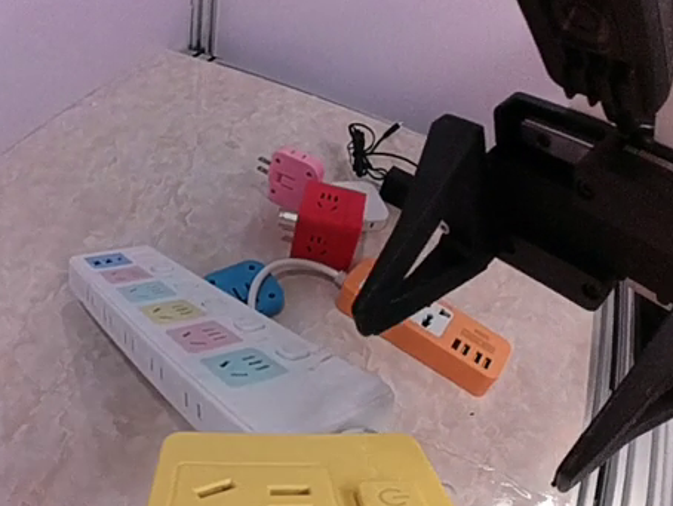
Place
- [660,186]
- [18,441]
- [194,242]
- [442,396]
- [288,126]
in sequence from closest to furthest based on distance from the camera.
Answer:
1. [660,186]
2. [18,441]
3. [442,396]
4. [194,242]
5. [288,126]

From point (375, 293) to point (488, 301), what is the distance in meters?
0.38

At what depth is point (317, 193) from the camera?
19.30 inches

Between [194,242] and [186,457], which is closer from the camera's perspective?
[186,457]

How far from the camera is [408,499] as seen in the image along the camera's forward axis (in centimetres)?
8.4

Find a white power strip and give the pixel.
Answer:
(211,342)

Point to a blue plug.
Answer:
[237, 279]

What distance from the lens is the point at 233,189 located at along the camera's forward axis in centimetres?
56.2

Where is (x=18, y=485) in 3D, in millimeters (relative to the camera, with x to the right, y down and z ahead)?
(-227, 166, 301)

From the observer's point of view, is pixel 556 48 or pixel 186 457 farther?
pixel 556 48

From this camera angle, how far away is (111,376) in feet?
1.25

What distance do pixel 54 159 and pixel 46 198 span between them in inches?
2.75

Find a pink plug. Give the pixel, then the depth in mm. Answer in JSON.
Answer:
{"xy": [294, 171], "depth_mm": 523}

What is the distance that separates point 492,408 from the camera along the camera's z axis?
1.418 ft

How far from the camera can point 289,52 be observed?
80.3cm

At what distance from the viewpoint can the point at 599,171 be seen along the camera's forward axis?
5.95 inches

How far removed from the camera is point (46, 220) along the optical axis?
479 mm

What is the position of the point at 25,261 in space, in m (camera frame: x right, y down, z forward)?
(-0.294, 0.005, 0.438)

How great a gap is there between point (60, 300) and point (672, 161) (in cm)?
45.2

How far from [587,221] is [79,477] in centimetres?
35.3
